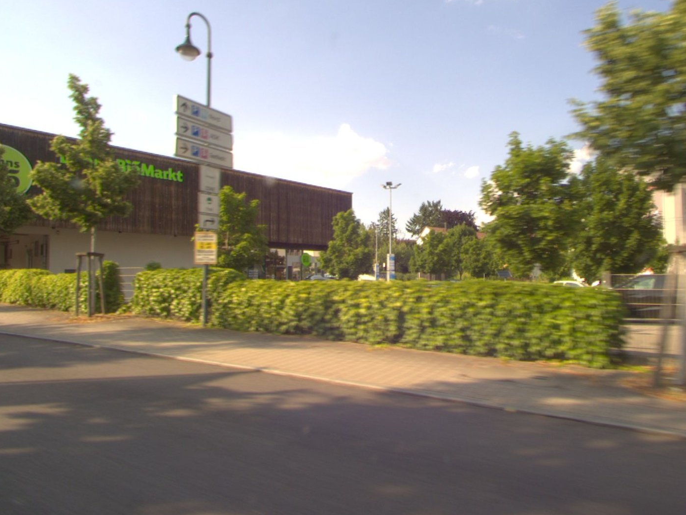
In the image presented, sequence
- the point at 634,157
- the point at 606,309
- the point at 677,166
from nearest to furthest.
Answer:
the point at 677,166 → the point at 634,157 → the point at 606,309

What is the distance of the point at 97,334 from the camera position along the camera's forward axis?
33.6 ft

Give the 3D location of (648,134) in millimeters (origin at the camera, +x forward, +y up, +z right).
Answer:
(5025, 1281, 3313)

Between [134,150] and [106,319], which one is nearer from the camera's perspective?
[106,319]

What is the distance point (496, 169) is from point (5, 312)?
49.1 feet

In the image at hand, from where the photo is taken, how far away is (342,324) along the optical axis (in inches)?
354

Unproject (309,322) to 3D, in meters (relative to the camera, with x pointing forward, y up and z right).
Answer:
(9.38, -1.20, -0.64)

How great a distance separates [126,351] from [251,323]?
2491 millimetres

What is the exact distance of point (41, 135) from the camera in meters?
30.3

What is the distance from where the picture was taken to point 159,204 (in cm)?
3548

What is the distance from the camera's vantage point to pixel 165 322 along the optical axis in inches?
461

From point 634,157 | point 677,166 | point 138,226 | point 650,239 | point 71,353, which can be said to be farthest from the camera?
point 138,226

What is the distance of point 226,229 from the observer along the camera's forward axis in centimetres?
2562

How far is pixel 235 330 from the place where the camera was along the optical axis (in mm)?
10400

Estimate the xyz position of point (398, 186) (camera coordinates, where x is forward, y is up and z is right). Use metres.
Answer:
(36.80, 5.24, 4.31)

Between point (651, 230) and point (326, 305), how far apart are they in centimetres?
1674

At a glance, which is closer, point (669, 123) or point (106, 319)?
point (669, 123)

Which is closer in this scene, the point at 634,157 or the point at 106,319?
the point at 634,157

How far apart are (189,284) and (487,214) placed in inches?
365

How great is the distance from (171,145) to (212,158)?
981 millimetres

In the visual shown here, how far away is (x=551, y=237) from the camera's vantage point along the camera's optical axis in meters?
13.4

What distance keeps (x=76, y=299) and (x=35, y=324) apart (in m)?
2.23

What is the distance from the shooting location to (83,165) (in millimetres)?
12471
